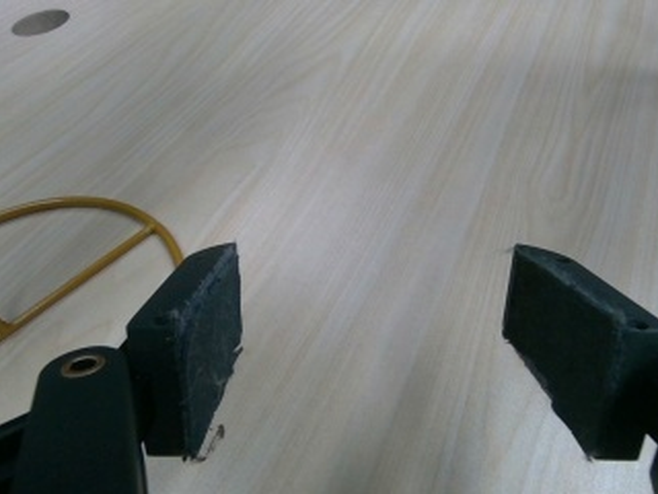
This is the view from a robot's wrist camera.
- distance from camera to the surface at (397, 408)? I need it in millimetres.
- 170 millimetres
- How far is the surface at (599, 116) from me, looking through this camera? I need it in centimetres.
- 26.5 centimetres
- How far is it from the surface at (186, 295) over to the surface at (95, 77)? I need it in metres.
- 0.324 metres
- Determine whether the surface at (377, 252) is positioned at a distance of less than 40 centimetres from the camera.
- yep
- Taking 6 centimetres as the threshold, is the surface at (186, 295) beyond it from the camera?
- yep
